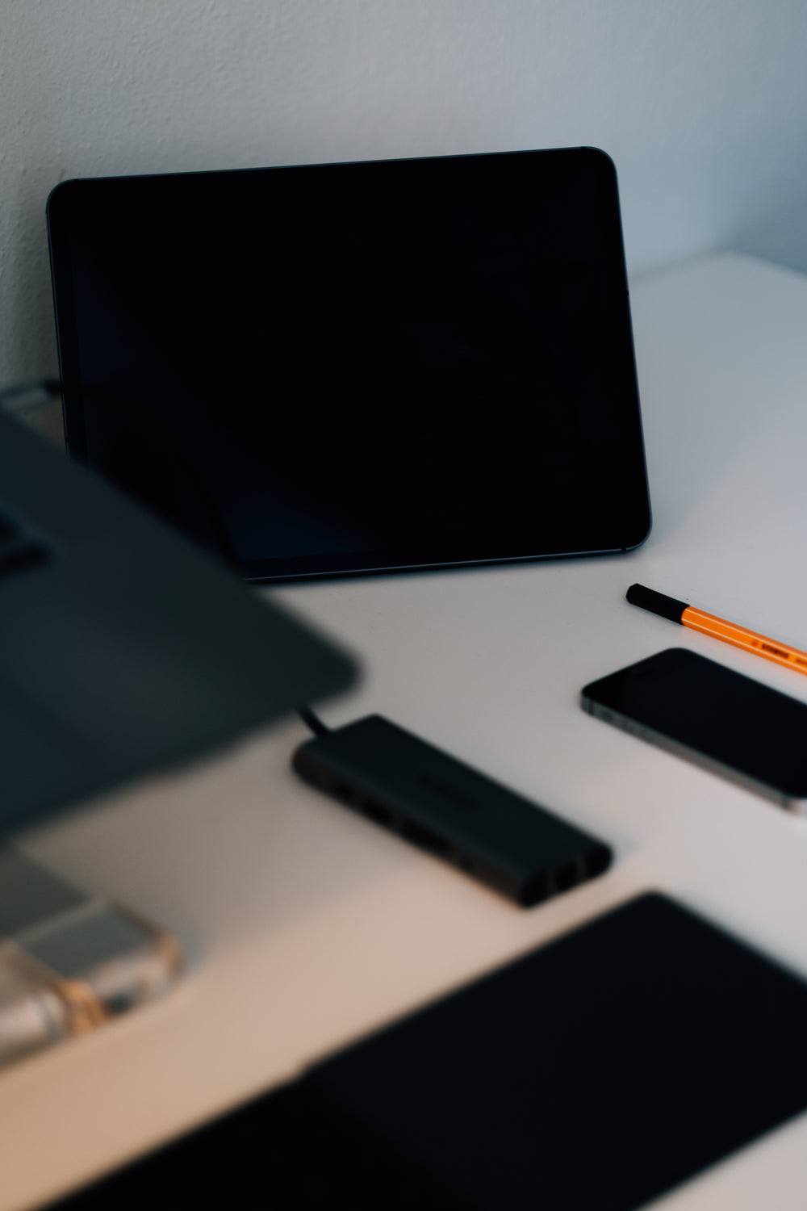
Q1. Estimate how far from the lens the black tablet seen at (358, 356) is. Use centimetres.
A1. Approximately 84.3 centimetres.

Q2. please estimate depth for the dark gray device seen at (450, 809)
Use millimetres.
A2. It's roughly 698 millimetres from the lens.

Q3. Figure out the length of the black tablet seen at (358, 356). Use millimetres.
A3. I make the black tablet seen at (358, 356) about 247 millimetres.

